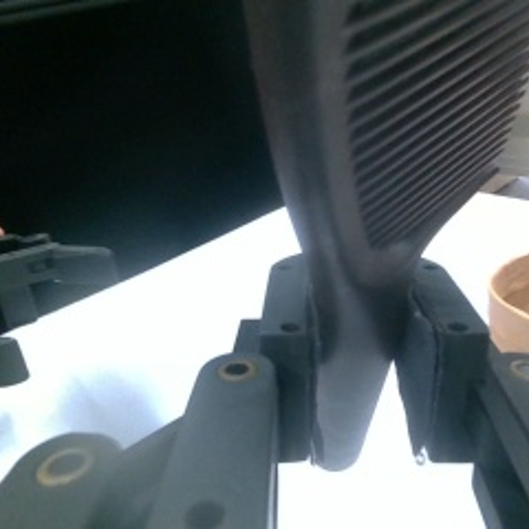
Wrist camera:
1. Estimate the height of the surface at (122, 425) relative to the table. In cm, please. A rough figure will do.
~0 centimeters
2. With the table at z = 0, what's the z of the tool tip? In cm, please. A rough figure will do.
~15 centimeters
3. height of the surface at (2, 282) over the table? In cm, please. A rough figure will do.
~11 centimeters
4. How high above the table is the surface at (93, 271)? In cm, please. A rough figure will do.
~10 centimeters
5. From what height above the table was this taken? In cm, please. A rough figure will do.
~21 centimeters
